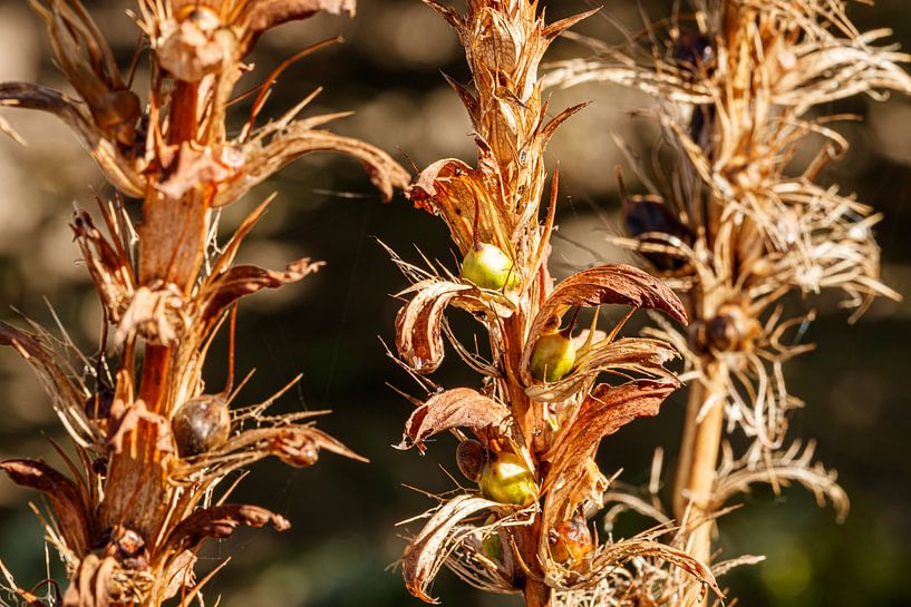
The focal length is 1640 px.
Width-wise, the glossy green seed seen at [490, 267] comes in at sixteen millimetres.
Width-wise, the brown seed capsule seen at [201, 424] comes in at fourteen millimetres.
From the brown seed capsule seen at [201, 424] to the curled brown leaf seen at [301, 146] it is seventy-three millimetres.
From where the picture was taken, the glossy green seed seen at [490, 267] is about four hundred thirty-two millimetres away.
